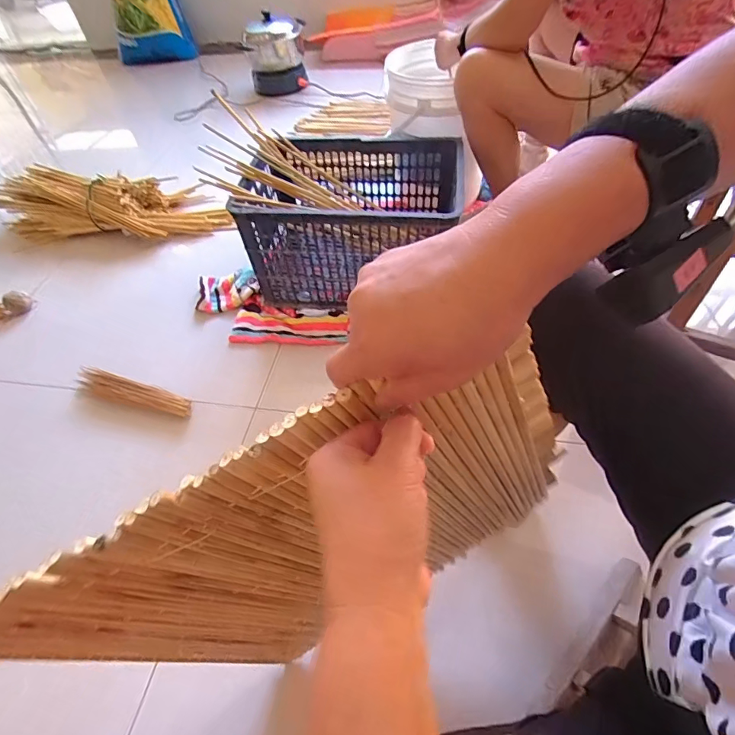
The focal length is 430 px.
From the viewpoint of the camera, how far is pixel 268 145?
1.007 metres

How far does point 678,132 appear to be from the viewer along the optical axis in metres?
0.193

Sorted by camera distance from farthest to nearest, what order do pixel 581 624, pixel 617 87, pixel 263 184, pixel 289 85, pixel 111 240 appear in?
1. pixel 289 85
2. pixel 111 240
3. pixel 263 184
4. pixel 617 87
5. pixel 581 624

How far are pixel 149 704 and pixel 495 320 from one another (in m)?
0.779

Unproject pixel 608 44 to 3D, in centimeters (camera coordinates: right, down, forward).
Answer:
(47.7, -63.8, 84.8)

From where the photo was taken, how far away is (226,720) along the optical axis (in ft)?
2.044

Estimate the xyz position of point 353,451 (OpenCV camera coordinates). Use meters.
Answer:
(-0.008, 0.046, 0.236)

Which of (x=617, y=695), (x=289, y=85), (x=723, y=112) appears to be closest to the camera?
(x=723, y=112)

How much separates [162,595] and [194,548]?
81mm

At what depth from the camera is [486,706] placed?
58.9 centimetres

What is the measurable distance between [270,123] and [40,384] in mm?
1270

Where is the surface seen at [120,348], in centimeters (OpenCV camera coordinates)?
(-61.9, -4.9, 107.7)

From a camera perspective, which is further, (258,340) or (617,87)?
(258,340)

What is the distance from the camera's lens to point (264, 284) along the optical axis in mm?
1055

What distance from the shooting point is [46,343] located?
1.091 meters

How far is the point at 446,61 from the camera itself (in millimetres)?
1045

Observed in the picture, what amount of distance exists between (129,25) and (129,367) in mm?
2107

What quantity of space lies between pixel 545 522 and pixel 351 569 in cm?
69.4

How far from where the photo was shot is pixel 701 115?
19.4cm

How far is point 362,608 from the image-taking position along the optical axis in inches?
7.13

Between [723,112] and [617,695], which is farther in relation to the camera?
[617,695]

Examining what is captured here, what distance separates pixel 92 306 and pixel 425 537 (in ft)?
4.022

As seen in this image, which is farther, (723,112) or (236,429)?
(236,429)
